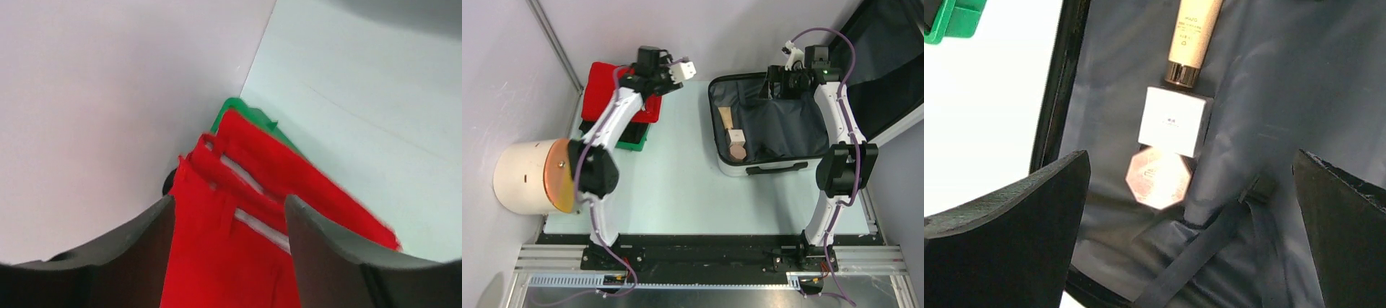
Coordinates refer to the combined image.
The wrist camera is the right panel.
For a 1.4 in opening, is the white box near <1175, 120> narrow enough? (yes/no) no
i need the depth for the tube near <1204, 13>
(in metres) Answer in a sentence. The tube near <1204, 13> has a depth from the camera of 0.353 m.
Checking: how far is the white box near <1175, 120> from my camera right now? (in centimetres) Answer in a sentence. The white box near <1175, 120> has a depth from the camera of 34.2 cm.
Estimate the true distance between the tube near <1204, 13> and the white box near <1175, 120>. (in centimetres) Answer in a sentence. As the crow flies, the tube near <1204, 13> to the white box near <1175, 120> is 11.0 cm.
